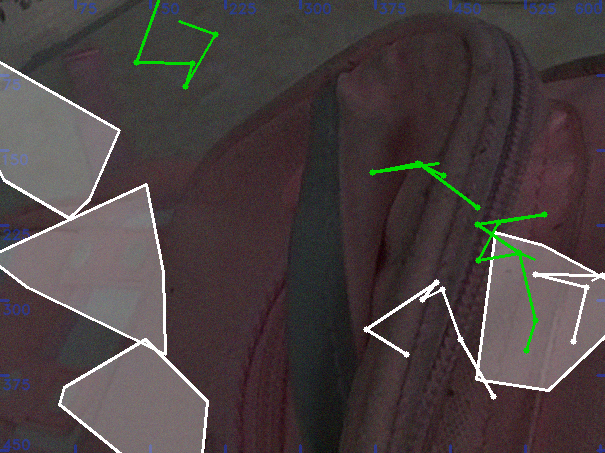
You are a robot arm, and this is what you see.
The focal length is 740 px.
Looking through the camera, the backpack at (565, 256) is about 116 mm away.
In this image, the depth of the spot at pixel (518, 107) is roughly 113 mm.
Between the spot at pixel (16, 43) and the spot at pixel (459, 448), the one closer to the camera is the spot at pixel (459, 448).
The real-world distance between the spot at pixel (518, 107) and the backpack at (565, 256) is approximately 25 mm.
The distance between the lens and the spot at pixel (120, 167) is 484 mm.
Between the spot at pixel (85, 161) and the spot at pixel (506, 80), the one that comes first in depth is the spot at pixel (506, 80).
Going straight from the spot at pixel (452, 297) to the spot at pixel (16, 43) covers 532 mm.
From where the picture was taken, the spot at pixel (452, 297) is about 98 mm away.
